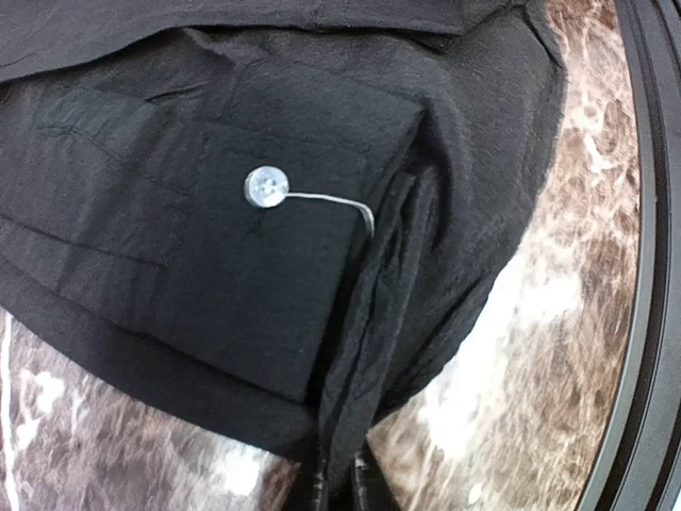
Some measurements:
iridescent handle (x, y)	no iridescent handle in this image
the pale button depth (centimeters)	10.2
est. distance point [620, 457] to point [528, 172] (centimeters)	10.8
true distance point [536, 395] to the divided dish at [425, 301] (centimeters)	divided dish not found
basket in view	no
point [526, 331] depth from viewpoint (centimeters)	10.1
